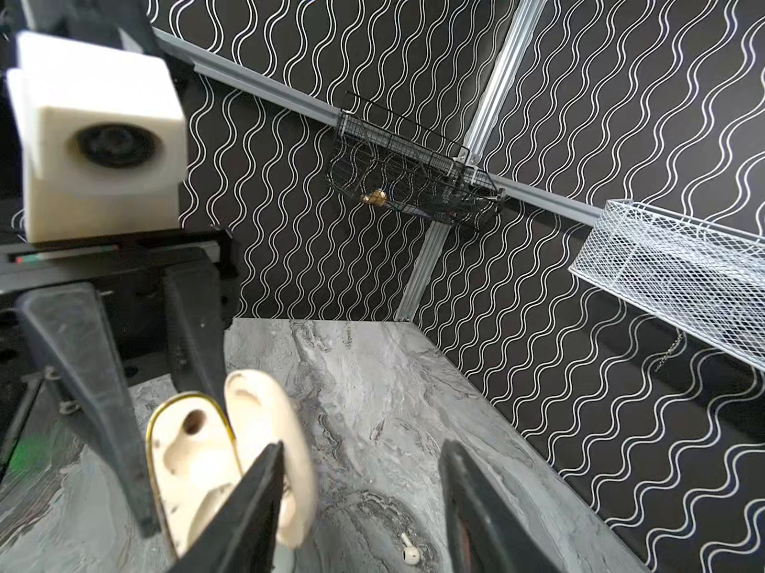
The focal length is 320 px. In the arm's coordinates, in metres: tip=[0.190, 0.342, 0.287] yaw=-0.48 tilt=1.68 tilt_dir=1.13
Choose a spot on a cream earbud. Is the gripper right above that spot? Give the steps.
Cream earbud: pixel (413, 554)
Spot straight below the gripper: below the image
Offset right in the image ≈ 0.159 m
Offset up in the image ≈ 0.160 m
Image right, in the arm's axes = (cos(yaw), sin(yaw)) = (cos(-0.48), sin(-0.48)) = (0.887, -0.462)
Image up, in the arm's axes = (-sin(yaw), cos(yaw)) = (0.462, 0.887)
Move = offset right * image right + offset up * image up = 0.159 * (0.887, -0.462) + 0.160 * (0.462, 0.887) = (0.215, 0.068) m
Goal = tip + move = (0.190, 0.342) + (0.215, 0.068) = (0.405, 0.410) m
Length of the move = sqrt(0.215^2 + 0.068^2) = 0.225 m
Lined up (within 0.02 m)? 0.225 >= 0.02, so no
